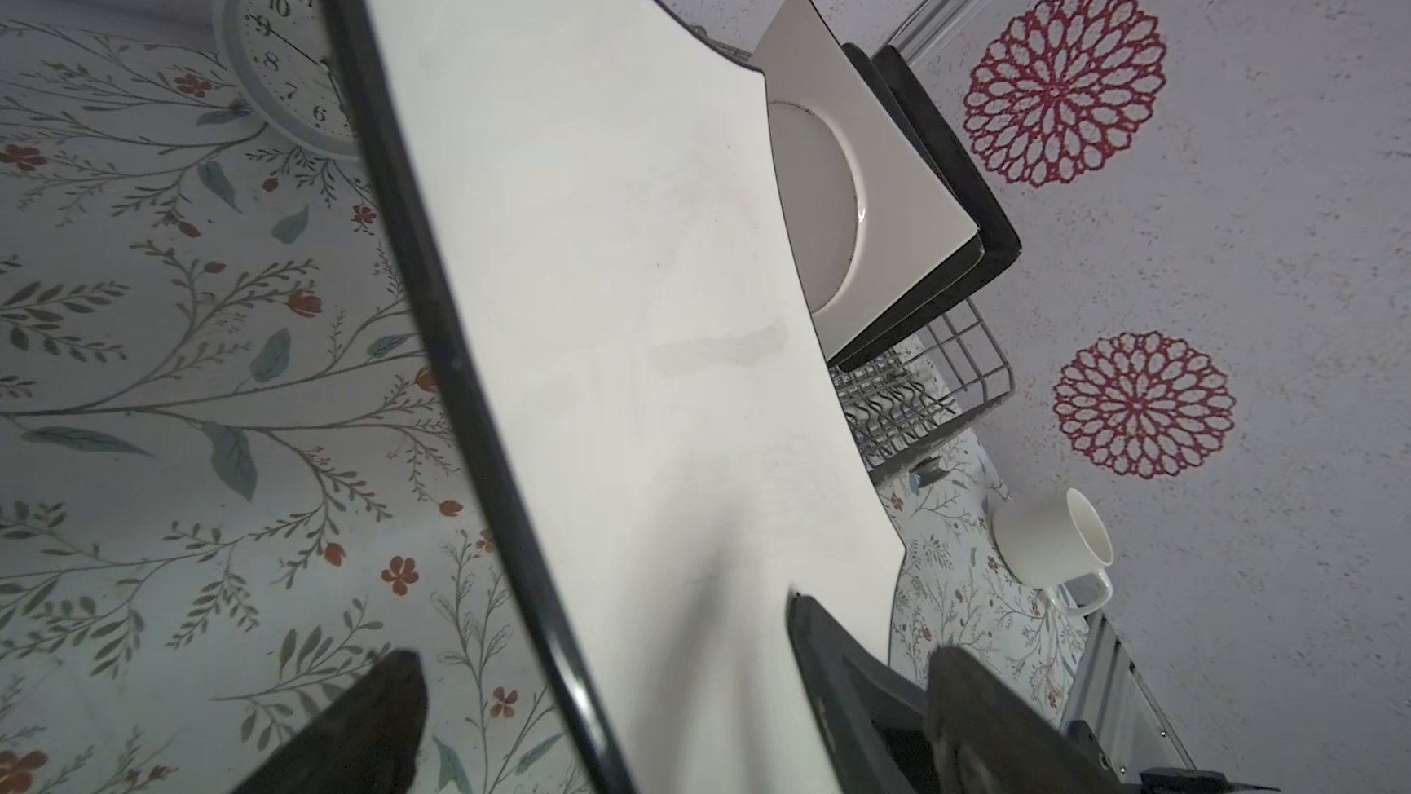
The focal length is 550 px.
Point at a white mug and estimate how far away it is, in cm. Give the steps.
Position in the image: (1052, 539)
Endpoints: (1015, 576), (1104, 526)
Span in the image = √((1104 - 1015)² + (576 - 526)²) = 102 px
Actual span ≈ 11.6 cm
Distance from the camera = focal length · actual span / span in the image = 550 · 11.6 / 102 = 62.5 cm
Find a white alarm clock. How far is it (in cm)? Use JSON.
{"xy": [270, 33], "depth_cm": 29.8}
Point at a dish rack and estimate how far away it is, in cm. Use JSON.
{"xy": [933, 385], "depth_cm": 73.6}
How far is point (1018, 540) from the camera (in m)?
0.62
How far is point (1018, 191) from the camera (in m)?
0.73
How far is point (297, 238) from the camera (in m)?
0.32
